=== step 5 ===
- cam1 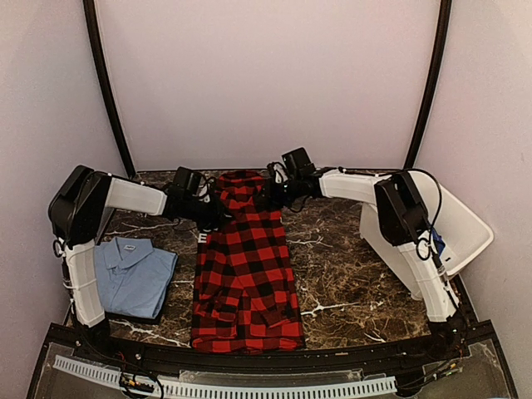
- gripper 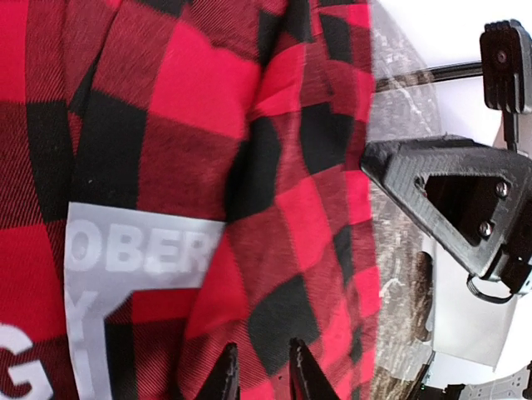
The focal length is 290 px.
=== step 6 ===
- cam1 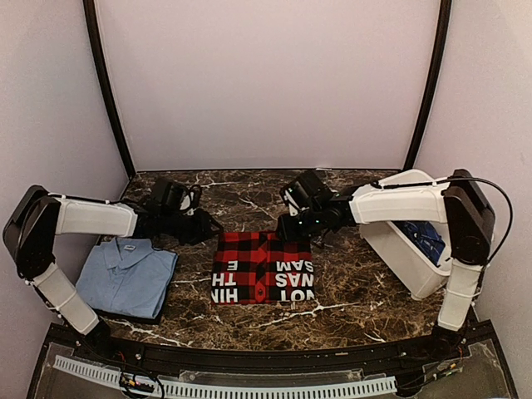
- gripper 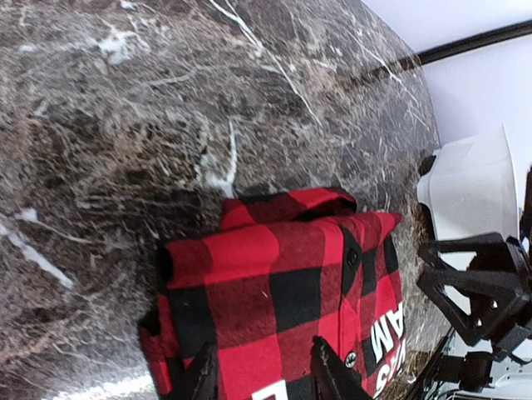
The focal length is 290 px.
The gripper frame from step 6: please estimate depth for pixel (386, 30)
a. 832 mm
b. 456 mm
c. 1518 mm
b
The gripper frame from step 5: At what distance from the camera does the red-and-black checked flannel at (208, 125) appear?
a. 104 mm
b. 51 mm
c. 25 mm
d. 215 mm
a
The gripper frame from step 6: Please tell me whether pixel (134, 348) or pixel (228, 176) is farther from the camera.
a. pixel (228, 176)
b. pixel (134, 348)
a
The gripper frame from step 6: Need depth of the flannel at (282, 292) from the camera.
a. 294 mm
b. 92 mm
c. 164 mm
c
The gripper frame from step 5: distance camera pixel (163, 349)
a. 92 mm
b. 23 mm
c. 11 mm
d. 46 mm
a
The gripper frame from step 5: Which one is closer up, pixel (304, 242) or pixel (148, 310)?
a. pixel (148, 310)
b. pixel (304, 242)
a
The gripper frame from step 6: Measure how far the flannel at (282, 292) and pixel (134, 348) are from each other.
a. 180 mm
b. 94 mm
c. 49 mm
b
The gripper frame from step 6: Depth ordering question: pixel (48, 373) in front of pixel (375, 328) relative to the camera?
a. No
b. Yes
b
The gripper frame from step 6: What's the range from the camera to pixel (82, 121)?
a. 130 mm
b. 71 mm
a
